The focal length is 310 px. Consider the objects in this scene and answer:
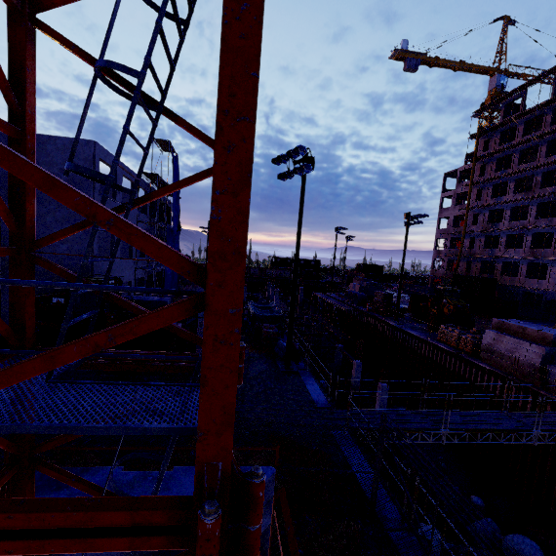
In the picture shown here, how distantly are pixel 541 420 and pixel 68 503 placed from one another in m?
18.0

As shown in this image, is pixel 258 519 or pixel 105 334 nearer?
pixel 105 334

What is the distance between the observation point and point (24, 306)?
341cm

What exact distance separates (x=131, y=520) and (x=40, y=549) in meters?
0.45

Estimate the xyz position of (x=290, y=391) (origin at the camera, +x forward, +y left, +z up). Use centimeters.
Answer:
(1425, -51, -523)

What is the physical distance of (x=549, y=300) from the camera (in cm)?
4061

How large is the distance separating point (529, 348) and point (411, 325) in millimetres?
13934

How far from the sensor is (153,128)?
3396 millimetres

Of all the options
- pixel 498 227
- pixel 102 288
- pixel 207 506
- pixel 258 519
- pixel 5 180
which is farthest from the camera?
pixel 498 227

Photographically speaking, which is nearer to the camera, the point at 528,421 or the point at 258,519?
the point at 258,519

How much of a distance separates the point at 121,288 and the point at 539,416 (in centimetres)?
1841

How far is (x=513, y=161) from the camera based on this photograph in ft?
156

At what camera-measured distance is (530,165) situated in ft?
149

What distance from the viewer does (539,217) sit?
146 feet

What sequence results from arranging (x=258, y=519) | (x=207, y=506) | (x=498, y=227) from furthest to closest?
(x=498, y=227), (x=258, y=519), (x=207, y=506)

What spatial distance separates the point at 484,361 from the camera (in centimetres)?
2142

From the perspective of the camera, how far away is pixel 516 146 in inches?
1862

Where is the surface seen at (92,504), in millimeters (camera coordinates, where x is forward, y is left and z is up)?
(1509, 940, -1143)

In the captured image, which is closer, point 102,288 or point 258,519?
point 258,519

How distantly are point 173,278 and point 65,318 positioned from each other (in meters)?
34.0

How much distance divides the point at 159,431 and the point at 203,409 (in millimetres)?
1064

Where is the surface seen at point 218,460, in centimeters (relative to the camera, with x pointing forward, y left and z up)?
(151, 30, -90)

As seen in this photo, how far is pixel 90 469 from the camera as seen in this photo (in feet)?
16.9
